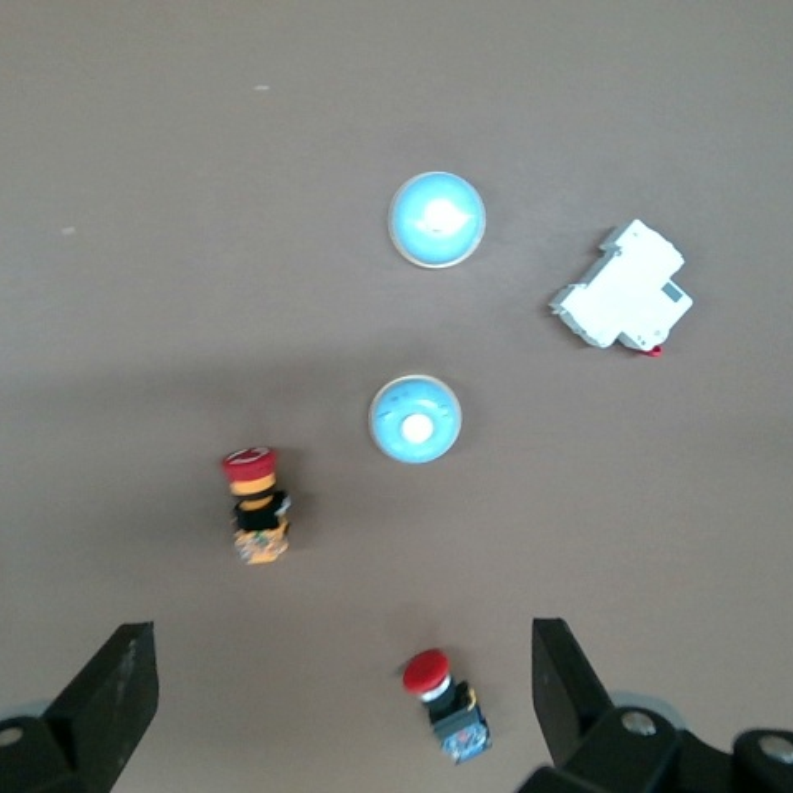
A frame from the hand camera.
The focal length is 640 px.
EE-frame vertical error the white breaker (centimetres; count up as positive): +10.1
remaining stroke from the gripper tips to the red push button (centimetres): 28.8
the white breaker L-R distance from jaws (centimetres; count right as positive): +16.8
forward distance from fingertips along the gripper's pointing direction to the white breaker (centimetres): 26.3
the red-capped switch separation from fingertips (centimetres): 30.0
